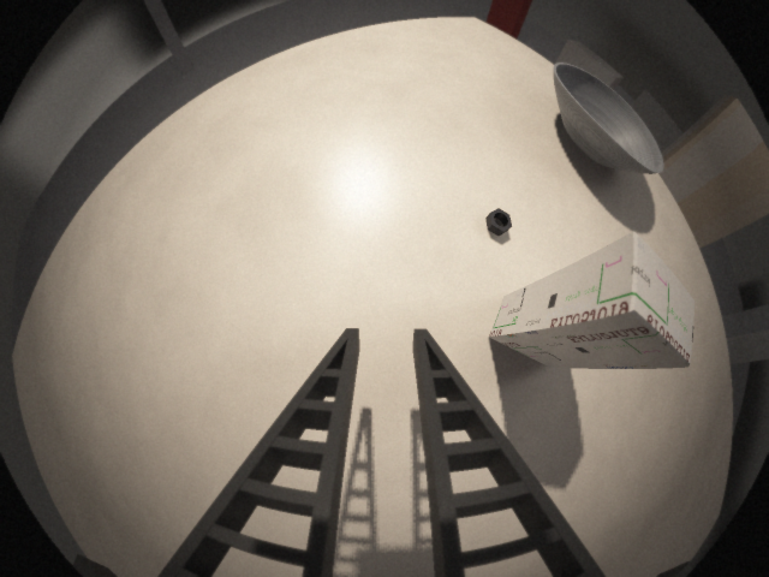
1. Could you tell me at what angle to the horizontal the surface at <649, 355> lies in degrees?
approx. 90°
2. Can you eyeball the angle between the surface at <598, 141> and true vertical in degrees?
approx. 33°
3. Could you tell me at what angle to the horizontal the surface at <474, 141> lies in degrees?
approx. 0°
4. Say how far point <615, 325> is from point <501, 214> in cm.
approx. 10 cm
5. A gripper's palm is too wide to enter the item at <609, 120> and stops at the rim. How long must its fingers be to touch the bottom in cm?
approx. 4 cm
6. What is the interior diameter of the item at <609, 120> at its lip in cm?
approx. 13 cm
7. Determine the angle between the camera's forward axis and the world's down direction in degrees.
approx. 13°
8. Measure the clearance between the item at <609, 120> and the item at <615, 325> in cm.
approx. 13 cm
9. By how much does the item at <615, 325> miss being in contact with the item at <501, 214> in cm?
approx. 3 cm
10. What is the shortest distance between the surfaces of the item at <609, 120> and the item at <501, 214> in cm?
approx. 11 cm
